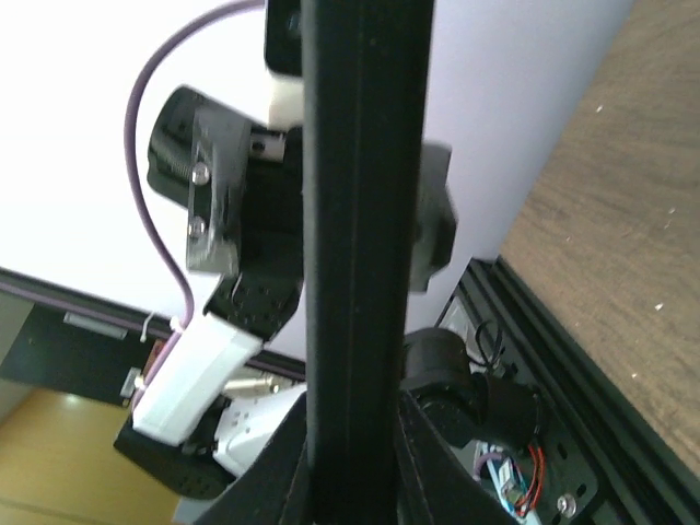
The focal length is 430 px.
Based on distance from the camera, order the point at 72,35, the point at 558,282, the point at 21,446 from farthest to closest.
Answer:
the point at 21,446 → the point at 72,35 → the point at 558,282

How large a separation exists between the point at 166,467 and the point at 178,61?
487 mm

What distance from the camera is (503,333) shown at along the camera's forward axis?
19.57 inches

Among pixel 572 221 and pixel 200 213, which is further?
pixel 572 221

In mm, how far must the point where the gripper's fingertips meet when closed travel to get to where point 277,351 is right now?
683

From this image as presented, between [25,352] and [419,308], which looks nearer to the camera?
[419,308]

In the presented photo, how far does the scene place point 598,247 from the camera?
400 mm

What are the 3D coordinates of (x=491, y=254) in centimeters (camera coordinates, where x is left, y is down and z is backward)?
(-22.7, -1.3, -67.4)

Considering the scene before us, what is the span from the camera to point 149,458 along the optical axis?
41.1cm

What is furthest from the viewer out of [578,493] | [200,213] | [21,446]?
[21,446]

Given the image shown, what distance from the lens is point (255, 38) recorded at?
1.778ft

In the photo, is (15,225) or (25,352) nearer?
(15,225)

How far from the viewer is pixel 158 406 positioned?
391 millimetres

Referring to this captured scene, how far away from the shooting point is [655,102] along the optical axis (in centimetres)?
38.9

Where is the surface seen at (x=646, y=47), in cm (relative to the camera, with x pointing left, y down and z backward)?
(-30.2, -21.7, -42.7)

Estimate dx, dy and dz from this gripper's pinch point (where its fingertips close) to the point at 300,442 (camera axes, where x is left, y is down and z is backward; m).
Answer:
(0.009, -0.006, 0.027)

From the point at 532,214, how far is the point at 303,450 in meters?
0.536

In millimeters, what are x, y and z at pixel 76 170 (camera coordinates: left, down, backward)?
(397, -135, -617)

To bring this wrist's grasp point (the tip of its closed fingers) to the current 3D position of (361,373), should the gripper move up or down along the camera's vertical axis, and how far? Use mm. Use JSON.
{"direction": "up", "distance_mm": 19}

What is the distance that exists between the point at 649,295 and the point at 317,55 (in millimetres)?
374

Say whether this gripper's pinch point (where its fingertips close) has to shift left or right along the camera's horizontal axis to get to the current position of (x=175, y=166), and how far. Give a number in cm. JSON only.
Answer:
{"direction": "left", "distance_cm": 10.4}

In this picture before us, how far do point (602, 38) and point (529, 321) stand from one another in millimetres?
387

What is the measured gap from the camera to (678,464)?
0.270 metres

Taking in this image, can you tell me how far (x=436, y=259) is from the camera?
133mm

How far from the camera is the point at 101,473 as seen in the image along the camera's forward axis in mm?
3064

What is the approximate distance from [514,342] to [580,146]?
23.6 centimetres

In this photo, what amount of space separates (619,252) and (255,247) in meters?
0.335
